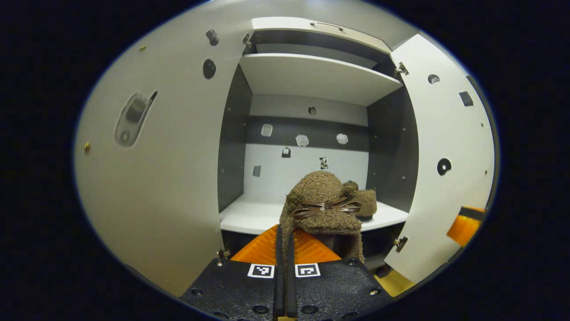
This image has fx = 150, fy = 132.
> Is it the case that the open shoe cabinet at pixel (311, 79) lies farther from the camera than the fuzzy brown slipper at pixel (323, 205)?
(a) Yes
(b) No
a
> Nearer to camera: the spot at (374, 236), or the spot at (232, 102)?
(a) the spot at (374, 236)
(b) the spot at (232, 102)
b
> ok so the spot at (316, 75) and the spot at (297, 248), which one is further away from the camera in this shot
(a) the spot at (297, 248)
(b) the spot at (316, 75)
b
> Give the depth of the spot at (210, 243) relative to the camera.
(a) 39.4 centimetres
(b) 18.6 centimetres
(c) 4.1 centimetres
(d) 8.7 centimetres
b
